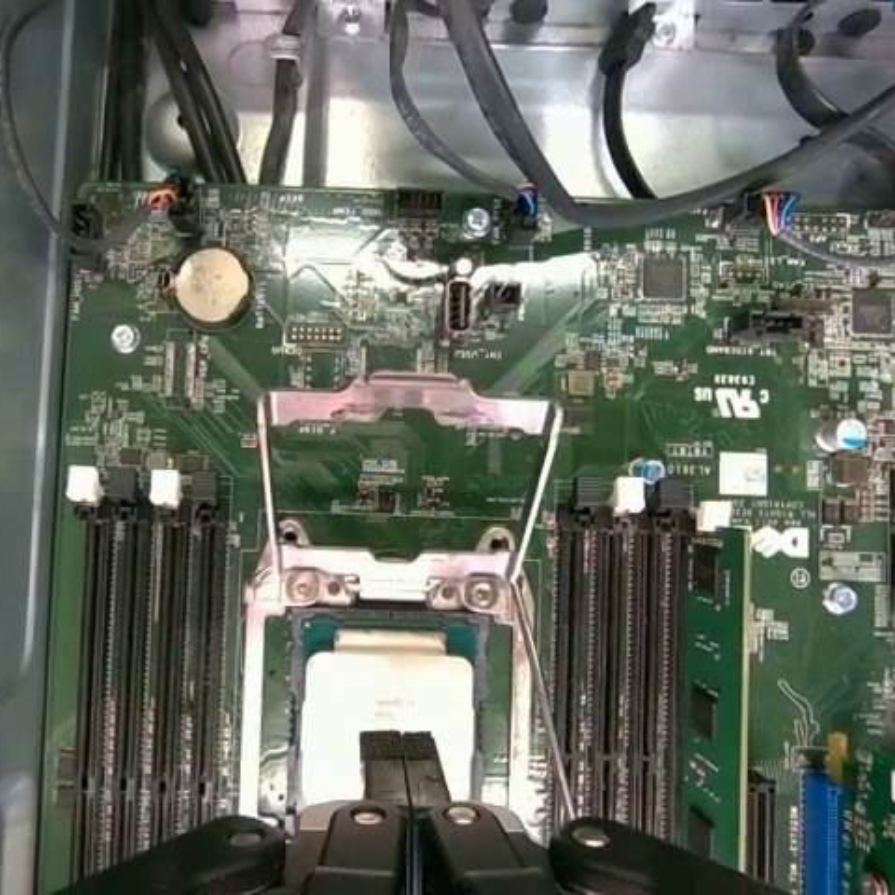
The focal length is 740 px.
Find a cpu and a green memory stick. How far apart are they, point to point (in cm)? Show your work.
Cpu: at (388, 681), depth ~ 18.7 cm
Green memory stick: at (715, 690), depth ~ 17.5 cm
Gap in the image plane ~ 7.7 cm
Depth gap = 18.7 - 17.5 = 1.2 cm
Total distance = sqrt(gap in the image plane**2 + depth gap**2) = sqrt(7.7**2 + 1.2**2) = 7.8 cm
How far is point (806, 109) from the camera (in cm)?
19.2
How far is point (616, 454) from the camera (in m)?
0.199
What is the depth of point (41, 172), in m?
0.188
